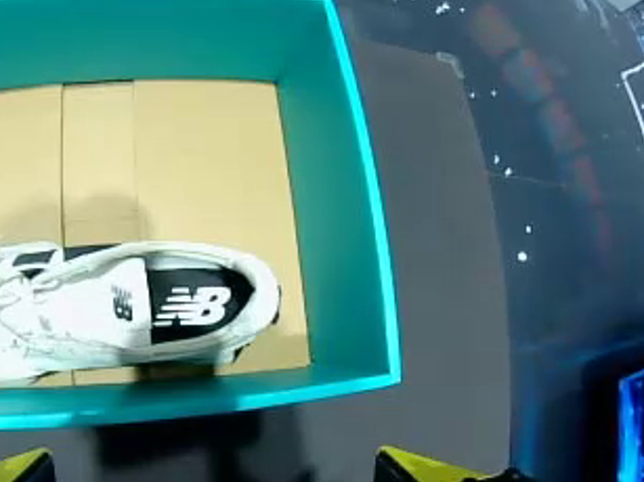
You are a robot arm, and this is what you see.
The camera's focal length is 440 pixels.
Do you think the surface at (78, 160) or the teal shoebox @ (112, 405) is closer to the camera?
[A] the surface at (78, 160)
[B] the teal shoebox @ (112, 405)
B
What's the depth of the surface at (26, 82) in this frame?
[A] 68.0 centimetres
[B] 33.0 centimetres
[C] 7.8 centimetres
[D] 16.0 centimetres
B
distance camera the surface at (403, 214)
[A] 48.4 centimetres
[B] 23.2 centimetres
A
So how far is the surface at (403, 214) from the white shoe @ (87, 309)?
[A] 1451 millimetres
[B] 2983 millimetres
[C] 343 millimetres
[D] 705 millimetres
C
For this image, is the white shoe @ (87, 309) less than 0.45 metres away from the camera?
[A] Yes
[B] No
A
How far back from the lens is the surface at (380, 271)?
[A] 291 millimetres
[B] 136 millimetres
A
